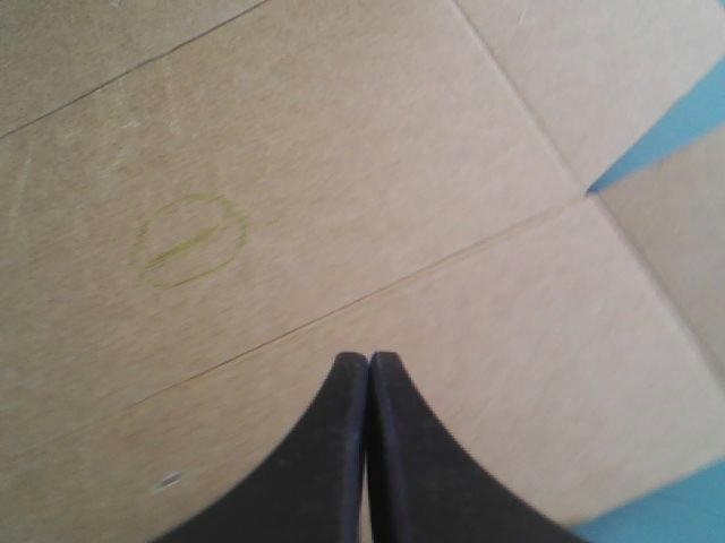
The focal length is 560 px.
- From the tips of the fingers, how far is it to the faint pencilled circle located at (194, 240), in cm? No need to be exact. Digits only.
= 20
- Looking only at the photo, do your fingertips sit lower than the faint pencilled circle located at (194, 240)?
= yes
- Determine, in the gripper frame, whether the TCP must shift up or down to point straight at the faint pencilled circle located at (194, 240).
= down
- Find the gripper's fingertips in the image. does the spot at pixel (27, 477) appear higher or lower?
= lower
